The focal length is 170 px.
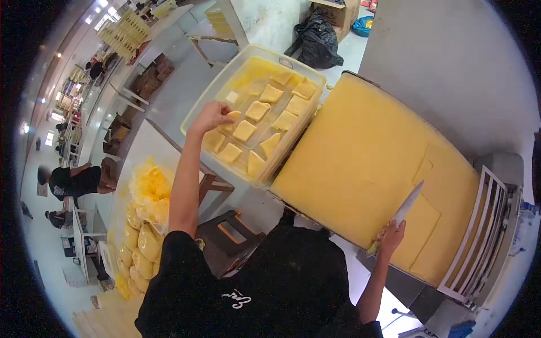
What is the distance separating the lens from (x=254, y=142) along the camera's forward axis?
49.1 cm

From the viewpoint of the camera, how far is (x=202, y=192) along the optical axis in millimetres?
811

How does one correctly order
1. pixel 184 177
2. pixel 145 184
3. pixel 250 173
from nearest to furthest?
pixel 184 177, pixel 250 173, pixel 145 184

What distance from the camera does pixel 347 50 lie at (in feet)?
4.851

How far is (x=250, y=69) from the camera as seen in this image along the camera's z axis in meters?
0.514

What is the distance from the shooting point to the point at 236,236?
104.7cm

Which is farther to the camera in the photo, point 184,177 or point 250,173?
point 250,173

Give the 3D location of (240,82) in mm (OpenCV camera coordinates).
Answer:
(-139, -294, 512)

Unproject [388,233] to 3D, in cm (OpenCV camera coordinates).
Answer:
(29.2, 17.4, 38.9)

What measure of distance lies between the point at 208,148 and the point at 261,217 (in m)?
1.084

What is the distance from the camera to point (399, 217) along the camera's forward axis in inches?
15.66

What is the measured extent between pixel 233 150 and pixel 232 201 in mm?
1059

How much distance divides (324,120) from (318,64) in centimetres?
130.5

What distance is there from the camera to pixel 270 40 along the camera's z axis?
121.5 centimetres

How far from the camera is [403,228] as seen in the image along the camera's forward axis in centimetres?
38.4

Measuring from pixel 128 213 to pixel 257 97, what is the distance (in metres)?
1.048

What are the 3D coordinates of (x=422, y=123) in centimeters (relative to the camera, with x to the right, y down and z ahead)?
(51.1, -17.1, 46.2)

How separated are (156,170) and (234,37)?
3.535 ft

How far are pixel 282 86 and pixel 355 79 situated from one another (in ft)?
0.918

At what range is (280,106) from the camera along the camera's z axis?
1.612 feet

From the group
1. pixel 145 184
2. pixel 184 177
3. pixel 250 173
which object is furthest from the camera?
pixel 145 184
